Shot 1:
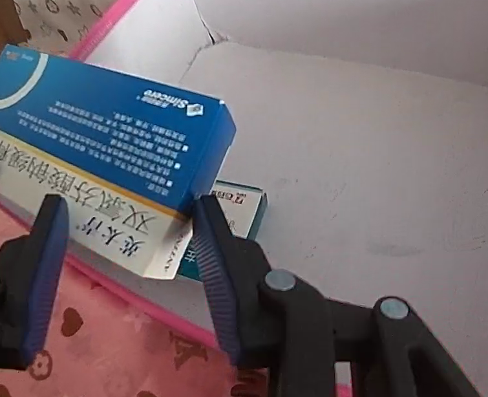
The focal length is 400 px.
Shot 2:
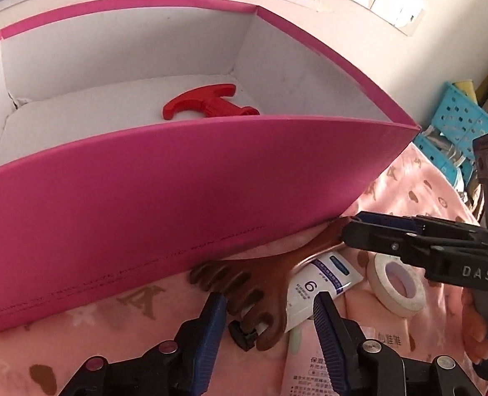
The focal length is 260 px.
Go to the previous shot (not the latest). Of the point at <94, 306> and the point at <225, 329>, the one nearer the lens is the point at <225, 329>.
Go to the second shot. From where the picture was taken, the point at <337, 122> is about 3.6 inches away.
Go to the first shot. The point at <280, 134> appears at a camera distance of 11.3 inches.
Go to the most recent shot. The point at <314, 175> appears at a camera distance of 4.8 inches.
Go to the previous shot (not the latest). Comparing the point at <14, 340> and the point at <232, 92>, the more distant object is the point at <232, 92>.
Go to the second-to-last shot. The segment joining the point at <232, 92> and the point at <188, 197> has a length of 8.8 inches.
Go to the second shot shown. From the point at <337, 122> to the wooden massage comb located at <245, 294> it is 3.7 inches.
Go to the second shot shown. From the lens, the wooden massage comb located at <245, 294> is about 4.9 inches away.
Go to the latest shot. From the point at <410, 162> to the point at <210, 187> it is 14.1 inches.
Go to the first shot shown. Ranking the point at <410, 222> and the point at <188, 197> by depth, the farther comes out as the point at <410, 222>.
